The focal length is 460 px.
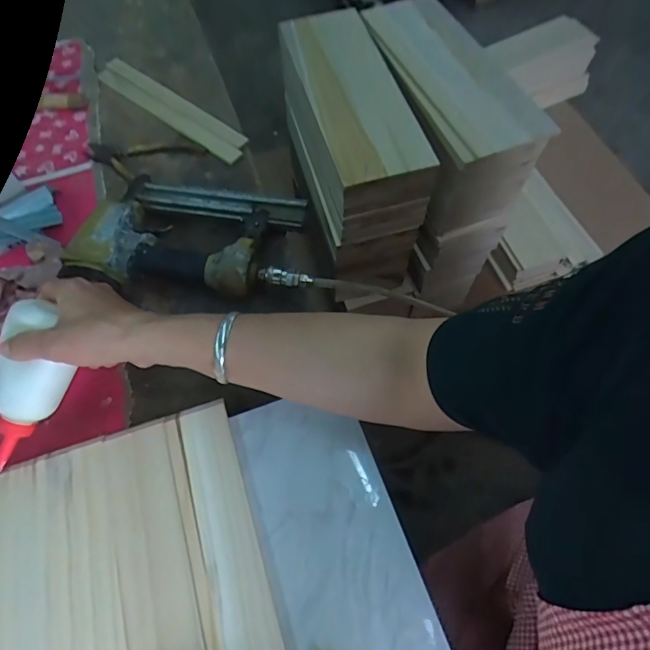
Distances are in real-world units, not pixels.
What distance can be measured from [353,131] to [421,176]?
0.286ft

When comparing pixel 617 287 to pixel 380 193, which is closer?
pixel 617 287

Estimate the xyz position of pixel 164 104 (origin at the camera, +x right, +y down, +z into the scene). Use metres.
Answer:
(-0.224, -0.307, 0.643)

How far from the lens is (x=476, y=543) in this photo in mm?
493

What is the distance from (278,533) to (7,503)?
23.4 cm

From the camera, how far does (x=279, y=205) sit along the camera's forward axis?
0.525 metres

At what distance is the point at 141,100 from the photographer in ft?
2.132

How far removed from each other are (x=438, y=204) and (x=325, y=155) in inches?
5.48

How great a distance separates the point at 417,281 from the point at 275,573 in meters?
0.441

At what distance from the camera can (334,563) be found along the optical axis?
382mm

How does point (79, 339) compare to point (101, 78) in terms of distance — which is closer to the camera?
point (79, 339)

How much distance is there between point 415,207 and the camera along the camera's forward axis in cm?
51.0

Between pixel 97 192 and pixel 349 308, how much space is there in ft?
1.182

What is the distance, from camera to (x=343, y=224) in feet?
1.654

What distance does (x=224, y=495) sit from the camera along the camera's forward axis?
40.5 cm

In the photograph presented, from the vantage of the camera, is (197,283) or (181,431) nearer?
(181,431)

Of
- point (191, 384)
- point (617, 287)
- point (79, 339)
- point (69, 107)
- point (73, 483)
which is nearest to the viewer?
point (617, 287)

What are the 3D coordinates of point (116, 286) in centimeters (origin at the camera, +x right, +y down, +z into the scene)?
(-21.5, -4.0, 47.6)

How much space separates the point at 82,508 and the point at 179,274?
0.237 metres

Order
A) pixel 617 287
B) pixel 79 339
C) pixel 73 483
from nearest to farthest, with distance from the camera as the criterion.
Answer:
1. pixel 617 287
2. pixel 79 339
3. pixel 73 483

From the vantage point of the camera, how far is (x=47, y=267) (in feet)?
1.642

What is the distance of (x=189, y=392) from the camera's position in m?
0.458

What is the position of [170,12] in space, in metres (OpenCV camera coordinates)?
(-0.247, -0.500, 0.739)
